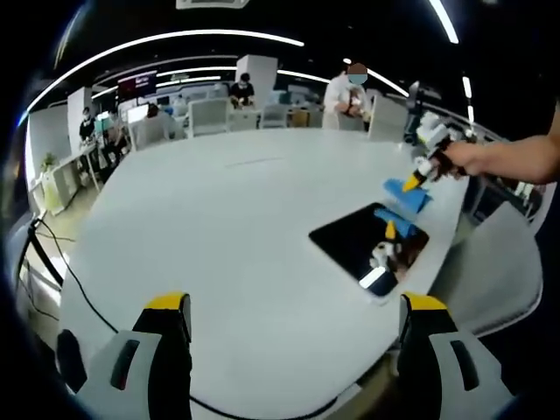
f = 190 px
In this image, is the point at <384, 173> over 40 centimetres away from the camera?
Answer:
yep
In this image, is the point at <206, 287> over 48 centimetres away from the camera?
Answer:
nope
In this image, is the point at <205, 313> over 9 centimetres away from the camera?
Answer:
yep
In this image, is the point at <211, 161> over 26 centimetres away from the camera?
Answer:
yep
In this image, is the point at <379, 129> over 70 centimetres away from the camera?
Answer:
yep
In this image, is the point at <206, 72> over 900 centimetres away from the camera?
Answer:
nope
